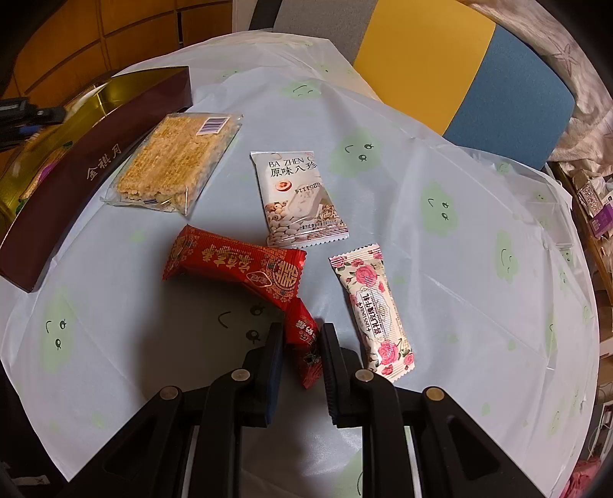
Operator: Where in the image can you see the white Ba Zhen pack? If it isn't there, say "none".
Robot: (299, 199)
Operator: Report the depth value at point (261, 298).
Robot: The camera is 12.6 cm from point (261, 298).
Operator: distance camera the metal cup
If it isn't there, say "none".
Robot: none
Operator: camera to point (115, 185) distance pls
Robot: Roughly 12.4 cm from the viewpoint.
Operator: Need depth of the small red packet at (305, 345) from the camera. If it isn't there, say "none".
Robot: I'd estimate 10.9 cm.
